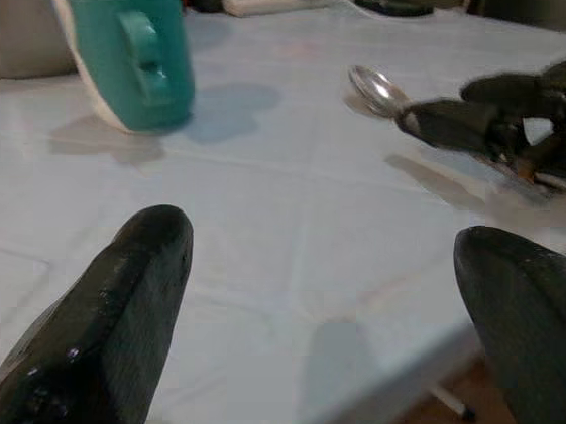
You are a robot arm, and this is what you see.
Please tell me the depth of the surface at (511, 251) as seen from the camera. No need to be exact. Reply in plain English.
The camera is separated from the surface at (511, 251) by 8 cm.
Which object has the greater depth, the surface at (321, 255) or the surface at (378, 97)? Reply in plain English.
Depth comparison of the surface at (321, 255) and the surface at (378, 97): the farther is the surface at (378, 97).
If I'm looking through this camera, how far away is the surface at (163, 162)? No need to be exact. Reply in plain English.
From the lens, the surface at (163, 162) is about 27 cm away.
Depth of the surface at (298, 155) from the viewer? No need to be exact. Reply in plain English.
In camera coordinates, the surface at (298, 155) has a depth of 28 cm.
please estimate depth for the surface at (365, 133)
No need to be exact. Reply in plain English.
In camera coordinates, the surface at (365, 133) has a depth of 30 cm.
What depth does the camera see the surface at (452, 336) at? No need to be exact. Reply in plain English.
The distance from the camera to the surface at (452, 336) is 16 cm.
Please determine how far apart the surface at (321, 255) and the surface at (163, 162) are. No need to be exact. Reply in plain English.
The surface at (321, 255) and the surface at (163, 162) sit about 13 cm from each other.
